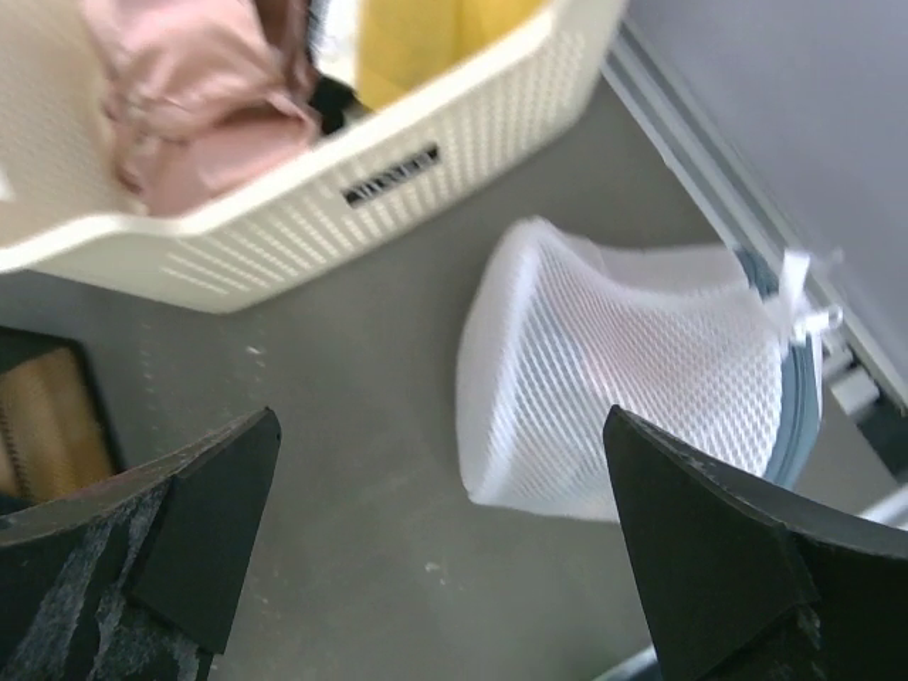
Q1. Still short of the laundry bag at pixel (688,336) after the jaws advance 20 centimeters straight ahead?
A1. no

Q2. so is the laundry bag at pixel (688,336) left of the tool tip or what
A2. no

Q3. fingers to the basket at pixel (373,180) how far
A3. The basket at pixel (373,180) is 18.5 centimeters away.

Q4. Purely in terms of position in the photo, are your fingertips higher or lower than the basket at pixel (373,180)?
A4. The fingertips are lower in the photo.

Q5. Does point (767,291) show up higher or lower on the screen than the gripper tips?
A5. Point (767,291) is higher in the image.

